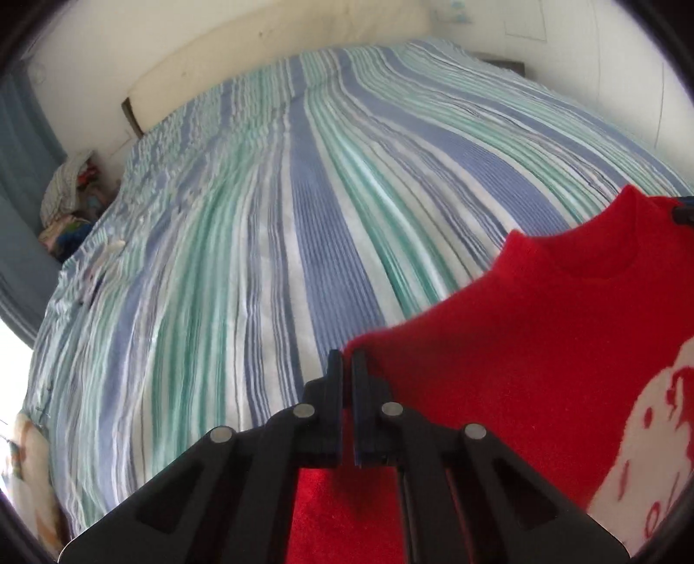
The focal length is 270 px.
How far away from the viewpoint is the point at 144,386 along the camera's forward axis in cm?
21.0

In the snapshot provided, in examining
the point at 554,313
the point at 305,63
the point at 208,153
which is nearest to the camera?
the point at 554,313

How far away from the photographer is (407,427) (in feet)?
0.223

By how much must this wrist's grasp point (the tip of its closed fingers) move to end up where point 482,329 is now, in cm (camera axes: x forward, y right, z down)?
(2.1, 8.9, -0.7)

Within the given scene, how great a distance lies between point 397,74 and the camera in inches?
27.19

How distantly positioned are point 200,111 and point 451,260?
1213 mm

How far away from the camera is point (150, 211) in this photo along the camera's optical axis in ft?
1.737

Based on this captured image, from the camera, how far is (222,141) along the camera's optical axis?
697mm

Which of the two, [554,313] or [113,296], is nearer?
[554,313]

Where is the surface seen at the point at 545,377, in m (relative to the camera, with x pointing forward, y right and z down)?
(0.122, 0.124, 0.056)

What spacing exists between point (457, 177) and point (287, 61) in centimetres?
110.4

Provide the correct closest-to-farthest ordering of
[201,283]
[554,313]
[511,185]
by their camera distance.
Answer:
1. [554,313]
2. [511,185]
3. [201,283]

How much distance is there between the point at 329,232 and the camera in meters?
0.267

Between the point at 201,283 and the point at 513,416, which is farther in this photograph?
the point at 201,283

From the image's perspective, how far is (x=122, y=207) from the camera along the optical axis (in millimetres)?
710

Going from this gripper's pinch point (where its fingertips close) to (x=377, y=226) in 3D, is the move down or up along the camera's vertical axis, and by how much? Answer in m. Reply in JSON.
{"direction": "up", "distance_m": 0.093}

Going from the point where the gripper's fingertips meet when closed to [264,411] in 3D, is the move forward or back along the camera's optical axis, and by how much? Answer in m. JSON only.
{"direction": "forward", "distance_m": 0.043}

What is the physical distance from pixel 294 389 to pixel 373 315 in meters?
0.080

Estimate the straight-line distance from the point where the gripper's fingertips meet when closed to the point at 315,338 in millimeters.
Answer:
72

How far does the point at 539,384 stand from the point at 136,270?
0.540 m

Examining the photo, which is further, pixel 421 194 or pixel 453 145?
pixel 453 145

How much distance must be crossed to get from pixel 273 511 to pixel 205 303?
258 millimetres

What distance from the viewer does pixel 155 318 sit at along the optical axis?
0.268 metres

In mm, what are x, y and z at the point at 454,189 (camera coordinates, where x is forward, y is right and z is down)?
(254, 119, -103)

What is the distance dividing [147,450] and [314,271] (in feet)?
0.796

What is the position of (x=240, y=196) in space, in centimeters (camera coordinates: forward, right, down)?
(38.2, -16.0, -14.1)

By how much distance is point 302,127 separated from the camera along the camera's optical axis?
55.6 cm
